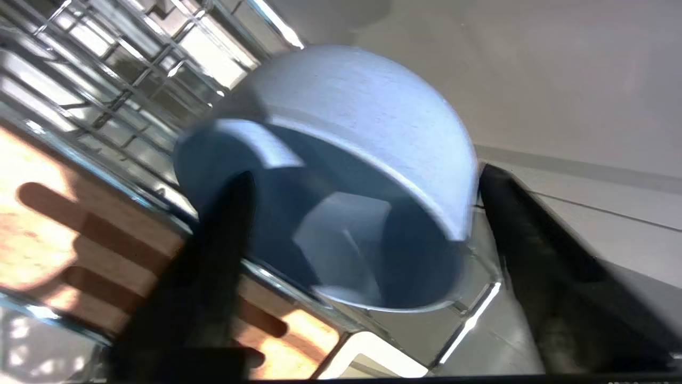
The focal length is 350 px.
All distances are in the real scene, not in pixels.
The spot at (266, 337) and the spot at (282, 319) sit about 0.4 in from each other.
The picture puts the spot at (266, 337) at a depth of 6.2 in.
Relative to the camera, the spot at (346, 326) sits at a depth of 6.7 in.
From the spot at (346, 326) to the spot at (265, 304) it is 1.7 in.
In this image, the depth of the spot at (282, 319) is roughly 6.3 in.
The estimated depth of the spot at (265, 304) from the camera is 6.1 in.
